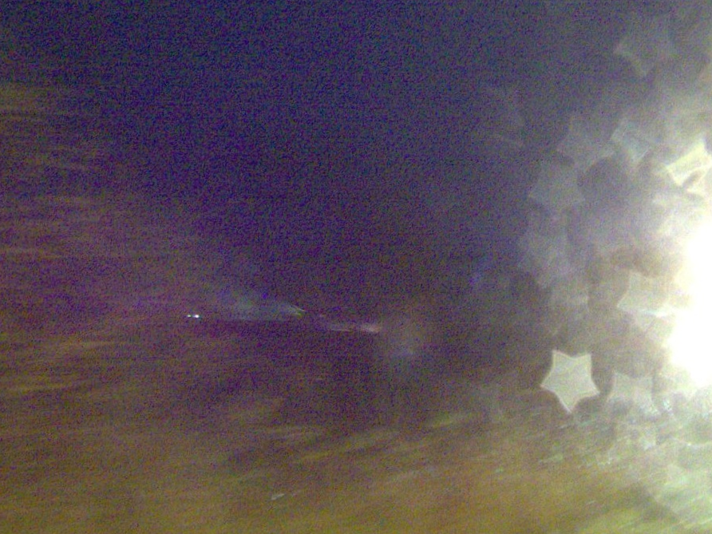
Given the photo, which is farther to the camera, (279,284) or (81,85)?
(279,284)

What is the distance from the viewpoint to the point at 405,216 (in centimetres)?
2918

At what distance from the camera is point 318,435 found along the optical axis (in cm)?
3041

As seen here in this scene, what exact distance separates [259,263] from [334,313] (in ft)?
56.7

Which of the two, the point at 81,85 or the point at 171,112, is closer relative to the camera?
the point at 81,85

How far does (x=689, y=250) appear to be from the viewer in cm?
2403

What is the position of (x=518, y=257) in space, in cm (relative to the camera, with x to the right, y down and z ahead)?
(850, -50, 4076)

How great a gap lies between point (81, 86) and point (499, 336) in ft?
109

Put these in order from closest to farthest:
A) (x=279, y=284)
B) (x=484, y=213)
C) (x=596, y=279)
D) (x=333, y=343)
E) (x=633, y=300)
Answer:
1. (x=596, y=279)
2. (x=633, y=300)
3. (x=333, y=343)
4. (x=279, y=284)
5. (x=484, y=213)

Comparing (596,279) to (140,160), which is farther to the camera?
(596,279)

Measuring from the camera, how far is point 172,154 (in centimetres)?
1010

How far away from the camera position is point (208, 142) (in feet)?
39.1

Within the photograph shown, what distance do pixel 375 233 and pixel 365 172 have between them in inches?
864

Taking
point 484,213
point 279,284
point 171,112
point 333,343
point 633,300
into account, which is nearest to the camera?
point 171,112

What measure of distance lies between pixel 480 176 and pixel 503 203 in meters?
3.17

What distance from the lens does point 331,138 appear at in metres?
49.3

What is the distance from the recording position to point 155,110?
37.9 feet

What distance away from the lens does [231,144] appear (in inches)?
464

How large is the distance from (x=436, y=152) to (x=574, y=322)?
38775 mm

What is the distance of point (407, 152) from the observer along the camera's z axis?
61785 millimetres

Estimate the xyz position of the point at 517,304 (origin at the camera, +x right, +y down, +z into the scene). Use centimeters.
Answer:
(860, 192, 4142)

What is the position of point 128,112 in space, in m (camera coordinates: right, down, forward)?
(-3.00, -1.98, 11.34)

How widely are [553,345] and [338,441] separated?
10422 millimetres
